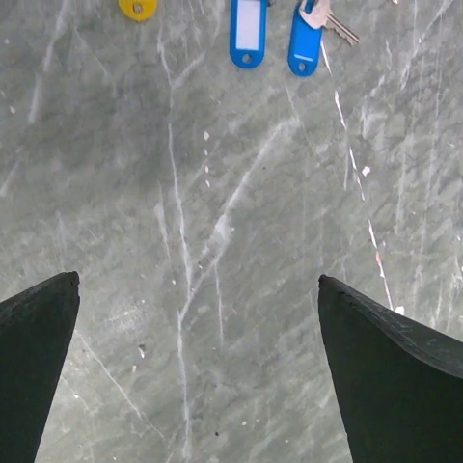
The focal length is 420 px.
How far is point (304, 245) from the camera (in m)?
0.302
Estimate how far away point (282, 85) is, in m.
0.276
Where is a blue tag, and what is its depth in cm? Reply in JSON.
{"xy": [246, 45], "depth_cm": 25.8}
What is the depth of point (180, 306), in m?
0.276
